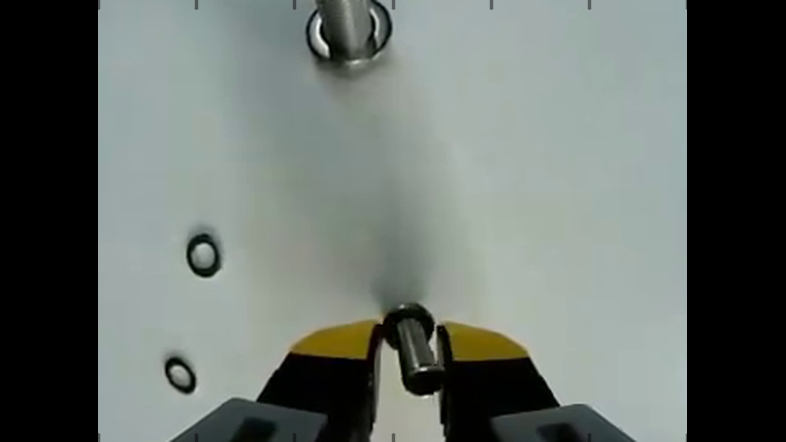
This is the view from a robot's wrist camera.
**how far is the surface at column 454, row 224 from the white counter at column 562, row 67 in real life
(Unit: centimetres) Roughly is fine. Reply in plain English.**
They're about 10cm apart.

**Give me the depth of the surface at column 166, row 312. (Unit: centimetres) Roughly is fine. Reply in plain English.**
Around 14cm.

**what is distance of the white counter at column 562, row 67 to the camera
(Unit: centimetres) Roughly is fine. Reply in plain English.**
It's about 15cm away.

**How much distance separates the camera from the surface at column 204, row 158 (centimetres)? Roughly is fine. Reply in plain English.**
About 14cm.

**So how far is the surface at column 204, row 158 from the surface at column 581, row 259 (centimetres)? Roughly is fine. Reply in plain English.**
~18cm

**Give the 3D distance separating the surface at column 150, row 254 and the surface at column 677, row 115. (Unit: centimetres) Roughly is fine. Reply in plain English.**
They're about 29cm apart.

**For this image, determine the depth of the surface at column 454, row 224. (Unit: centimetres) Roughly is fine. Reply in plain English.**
14cm or so.

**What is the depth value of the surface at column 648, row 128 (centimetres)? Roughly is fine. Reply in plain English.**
That's 15cm.

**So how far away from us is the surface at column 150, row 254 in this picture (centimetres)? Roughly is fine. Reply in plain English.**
Close to 14cm.

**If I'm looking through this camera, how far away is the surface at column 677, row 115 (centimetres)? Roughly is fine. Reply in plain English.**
It's about 15cm away.

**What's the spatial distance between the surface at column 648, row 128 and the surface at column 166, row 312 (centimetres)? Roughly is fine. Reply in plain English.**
About 26cm.

